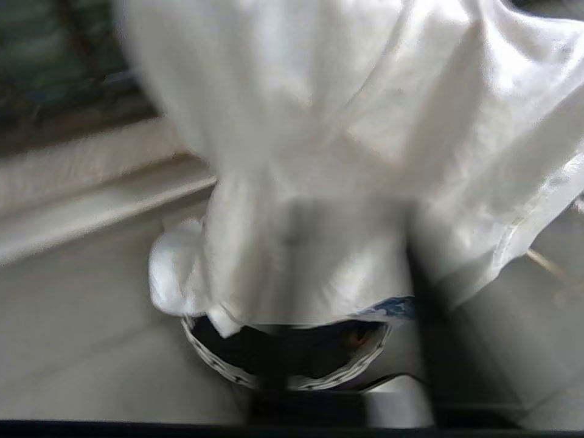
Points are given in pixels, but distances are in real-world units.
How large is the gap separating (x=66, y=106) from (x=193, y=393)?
63.1 centimetres

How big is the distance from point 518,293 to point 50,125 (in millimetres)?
1149

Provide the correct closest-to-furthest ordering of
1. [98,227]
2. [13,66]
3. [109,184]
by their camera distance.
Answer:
1. [13,66]
2. [109,184]
3. [98,227]

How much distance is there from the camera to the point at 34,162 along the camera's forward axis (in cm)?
74.9

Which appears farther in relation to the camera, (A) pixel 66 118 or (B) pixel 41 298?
(B) pixel 41 298

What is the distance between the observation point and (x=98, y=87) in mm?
700

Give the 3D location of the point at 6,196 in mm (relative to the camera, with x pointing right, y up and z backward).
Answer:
(-497, 40, -724)

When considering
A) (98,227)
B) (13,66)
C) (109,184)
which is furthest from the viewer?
(98,227)

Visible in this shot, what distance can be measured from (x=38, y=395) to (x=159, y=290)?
0.506m

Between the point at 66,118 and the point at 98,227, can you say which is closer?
the point at 66,118

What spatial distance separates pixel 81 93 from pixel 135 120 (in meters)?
0.097

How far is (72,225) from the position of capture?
89.3 centimetres

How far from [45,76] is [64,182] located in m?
0.183

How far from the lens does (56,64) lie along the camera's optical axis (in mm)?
651

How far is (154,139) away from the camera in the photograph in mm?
791

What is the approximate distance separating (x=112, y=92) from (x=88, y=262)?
1.448ft

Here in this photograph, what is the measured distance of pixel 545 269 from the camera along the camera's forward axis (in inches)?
42.35

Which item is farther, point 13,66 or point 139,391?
point 139,391

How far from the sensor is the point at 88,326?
0.920 m

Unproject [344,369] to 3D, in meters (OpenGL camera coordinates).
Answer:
(0.084, -0.242, -0.630)

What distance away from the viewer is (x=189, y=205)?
1.035 m

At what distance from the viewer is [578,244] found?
111.7cm

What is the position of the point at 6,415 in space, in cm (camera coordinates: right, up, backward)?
(-56.5, -39.0, -81.8)
